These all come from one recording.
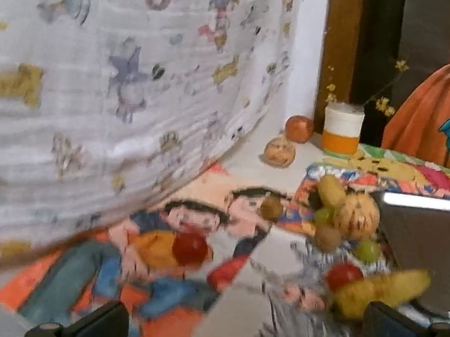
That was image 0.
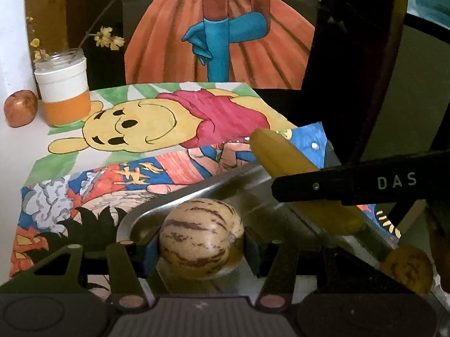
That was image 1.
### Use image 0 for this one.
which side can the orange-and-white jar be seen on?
Right

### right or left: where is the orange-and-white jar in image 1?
Left

